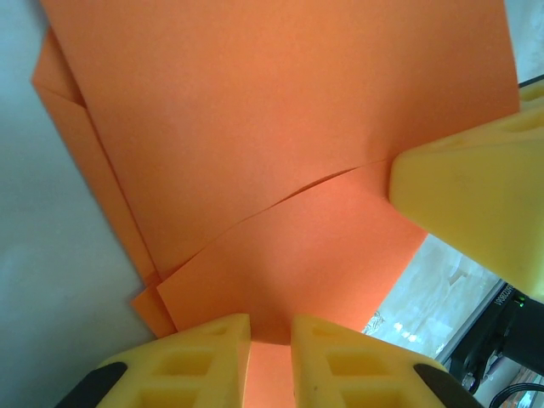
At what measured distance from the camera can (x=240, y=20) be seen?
0.06 meters

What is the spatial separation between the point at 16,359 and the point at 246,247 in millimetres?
49

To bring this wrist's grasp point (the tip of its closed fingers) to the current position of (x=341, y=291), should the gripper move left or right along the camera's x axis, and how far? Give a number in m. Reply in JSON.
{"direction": "right", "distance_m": 0.022}

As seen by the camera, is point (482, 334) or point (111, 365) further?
point (482, 334)

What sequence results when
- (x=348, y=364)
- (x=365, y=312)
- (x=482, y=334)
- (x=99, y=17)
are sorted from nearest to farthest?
1. (x=99, y=17)
2. (x=348, y=364)
3. (x=365, y=312)
4. (x=482, y=334)

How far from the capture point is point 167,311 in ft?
0.25

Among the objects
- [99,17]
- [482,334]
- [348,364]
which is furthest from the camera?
[482,334]

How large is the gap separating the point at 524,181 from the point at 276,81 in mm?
48

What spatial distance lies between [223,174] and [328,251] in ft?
0.13

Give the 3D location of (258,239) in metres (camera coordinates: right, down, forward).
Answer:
(-0.002, 0.008, 0.081)

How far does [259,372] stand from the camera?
0.326ft

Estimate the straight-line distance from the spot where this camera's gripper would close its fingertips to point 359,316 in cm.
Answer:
3.6

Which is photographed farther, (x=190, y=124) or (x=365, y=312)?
(x=365, y=312)

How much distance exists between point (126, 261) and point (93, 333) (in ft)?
0.05

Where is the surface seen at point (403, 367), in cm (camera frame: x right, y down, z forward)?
(2.6, 3.0, 6.2)

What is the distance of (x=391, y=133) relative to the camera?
8.4 cm

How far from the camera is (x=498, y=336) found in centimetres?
30.2

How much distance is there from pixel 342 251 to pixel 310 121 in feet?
0.13

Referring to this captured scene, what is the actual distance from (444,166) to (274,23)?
4.3cm

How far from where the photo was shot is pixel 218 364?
0.208ft

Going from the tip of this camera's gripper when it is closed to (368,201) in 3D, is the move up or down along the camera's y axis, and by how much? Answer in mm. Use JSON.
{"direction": "up", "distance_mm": 36}

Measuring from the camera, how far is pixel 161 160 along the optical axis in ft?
0.21

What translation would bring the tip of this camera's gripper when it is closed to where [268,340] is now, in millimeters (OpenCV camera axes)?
(0, 3, 0)

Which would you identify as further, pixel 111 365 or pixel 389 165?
pixel 389 165

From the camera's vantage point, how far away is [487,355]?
29.1 cm

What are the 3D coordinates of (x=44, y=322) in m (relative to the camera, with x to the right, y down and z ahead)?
(-0.041, 0.021, 0.061)

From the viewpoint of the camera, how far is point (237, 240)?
7.8cm
